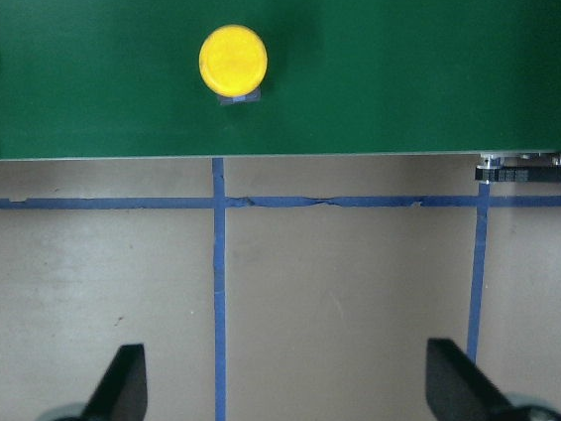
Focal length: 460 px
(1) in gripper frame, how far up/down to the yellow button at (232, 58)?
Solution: Up by 12.3 cm.
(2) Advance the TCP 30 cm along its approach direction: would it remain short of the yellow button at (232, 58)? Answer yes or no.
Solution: No.
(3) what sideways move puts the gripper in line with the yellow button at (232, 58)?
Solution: Left by 2.3 cm.
